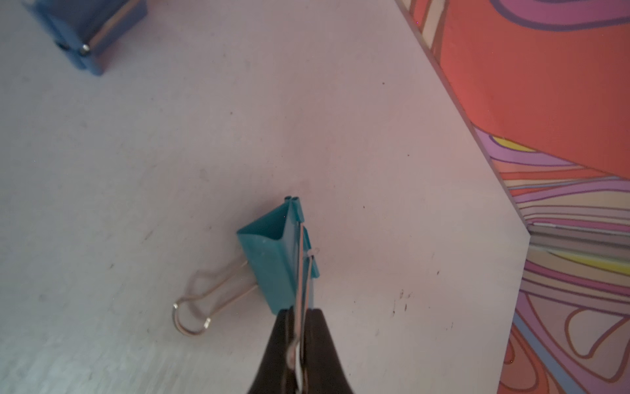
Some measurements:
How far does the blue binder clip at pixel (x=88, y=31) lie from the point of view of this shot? 0.073 m.
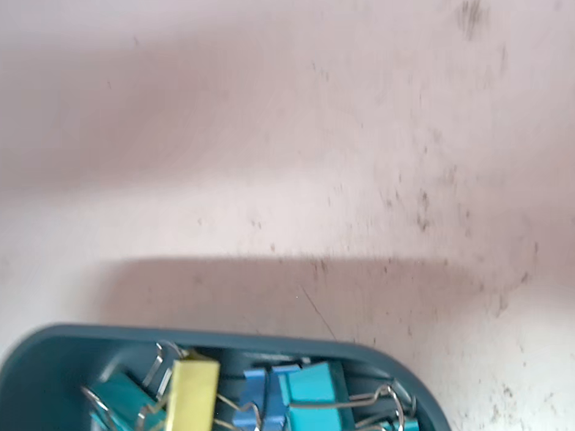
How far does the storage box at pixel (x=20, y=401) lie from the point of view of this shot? 0.252 m.
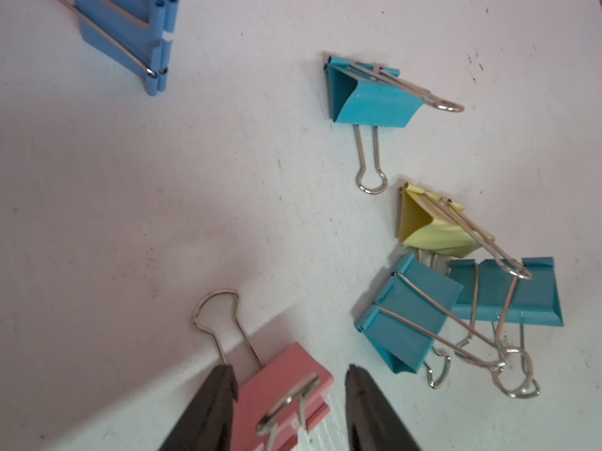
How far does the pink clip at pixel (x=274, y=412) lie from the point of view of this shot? 0.111 m.
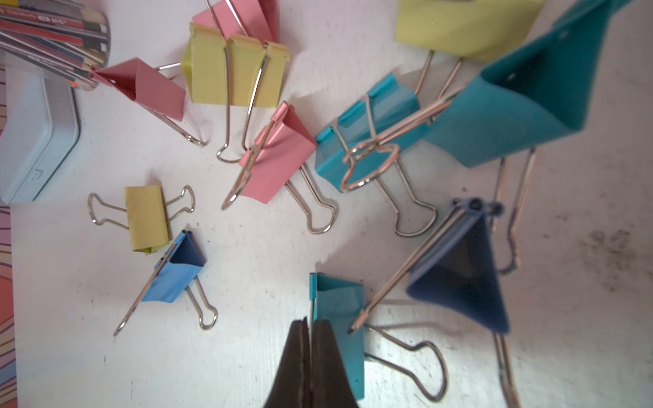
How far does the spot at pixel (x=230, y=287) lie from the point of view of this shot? 0.164 m.
